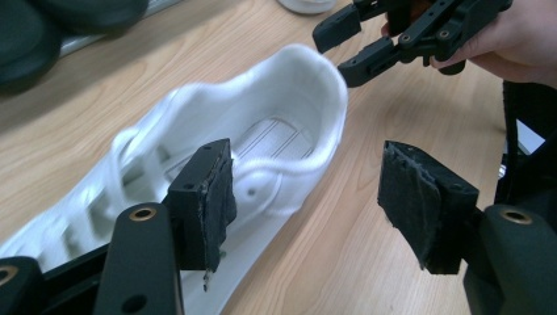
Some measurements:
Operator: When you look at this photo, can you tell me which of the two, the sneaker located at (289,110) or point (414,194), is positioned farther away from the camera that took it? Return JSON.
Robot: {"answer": "sneaker located at (289,110)"}
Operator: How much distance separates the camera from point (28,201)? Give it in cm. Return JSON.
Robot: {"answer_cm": 18}
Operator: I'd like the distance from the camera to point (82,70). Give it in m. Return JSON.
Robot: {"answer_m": 0.23}
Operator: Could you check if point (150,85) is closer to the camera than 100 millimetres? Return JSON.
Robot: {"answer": false}
